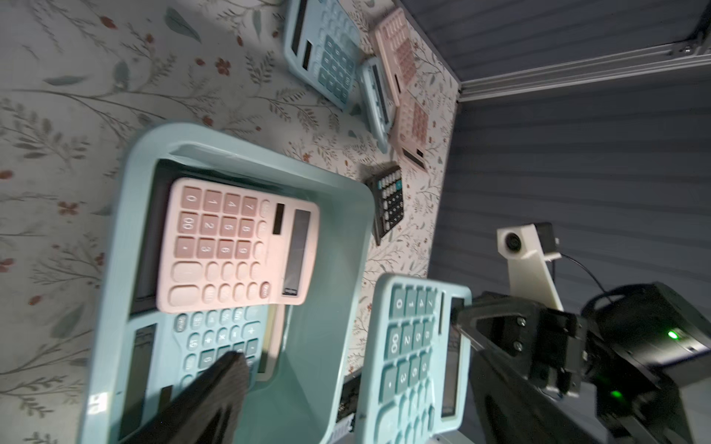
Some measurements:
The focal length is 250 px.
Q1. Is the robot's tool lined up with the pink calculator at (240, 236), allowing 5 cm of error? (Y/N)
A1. N

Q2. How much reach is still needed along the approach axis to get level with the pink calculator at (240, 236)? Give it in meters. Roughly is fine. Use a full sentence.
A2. Projected onto the approach axis, the distance from the fingertips to the pink calculator at (240, 236) comes to 0.16 m.

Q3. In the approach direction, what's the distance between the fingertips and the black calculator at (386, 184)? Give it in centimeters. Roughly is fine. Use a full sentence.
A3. The forward offset of the black calculator at (386, 184) from the gripper's fingertips along the gripper's axis is 41 cm.

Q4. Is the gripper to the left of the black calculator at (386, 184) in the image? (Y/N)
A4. Y

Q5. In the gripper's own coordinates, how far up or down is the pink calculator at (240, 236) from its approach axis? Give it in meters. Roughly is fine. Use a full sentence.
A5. The up/down offset of the pink calculator at (240, 236) from the tool axis, in the gripper's own frame, is 0.04 m down.

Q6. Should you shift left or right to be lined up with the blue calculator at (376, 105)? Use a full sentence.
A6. Horizontally, the blue calculator at (376, 105) is offset from the gripper to the right.

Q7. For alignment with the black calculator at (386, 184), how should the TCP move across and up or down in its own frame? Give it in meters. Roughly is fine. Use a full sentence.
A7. To center the black calculator at (386, 184) on the tool axis, the gripper moves 0.06 m right and 0.07 m down.

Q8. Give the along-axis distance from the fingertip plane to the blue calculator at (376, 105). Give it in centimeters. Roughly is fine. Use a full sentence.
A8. Looking down the gripper's axis, the fingertips are behind the blue calculator at (376, 105) by 33 cm.

